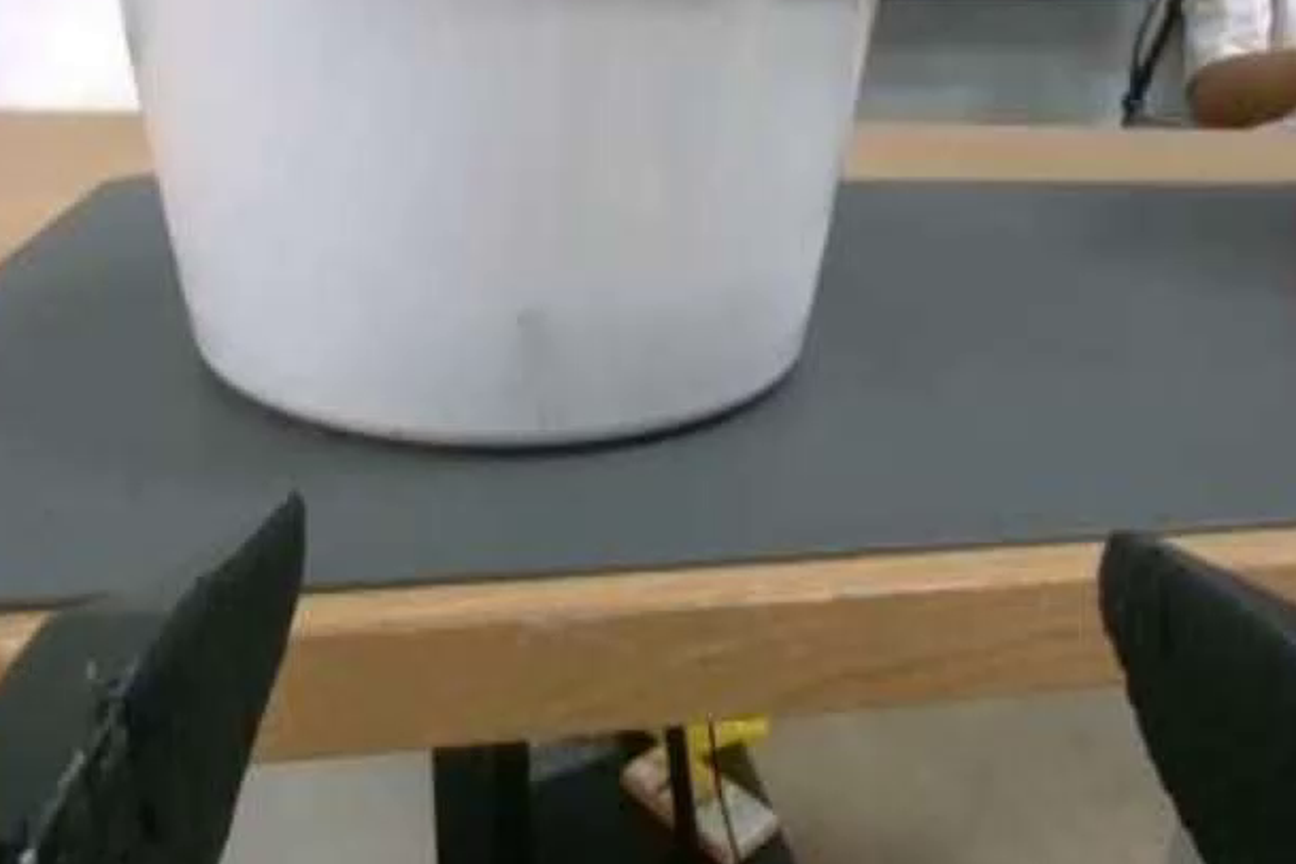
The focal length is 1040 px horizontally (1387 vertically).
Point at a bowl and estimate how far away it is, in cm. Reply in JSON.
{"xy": [490, 179], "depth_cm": 24.2}
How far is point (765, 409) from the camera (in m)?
0.323
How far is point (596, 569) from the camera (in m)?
0.244
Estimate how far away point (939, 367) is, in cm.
36.0
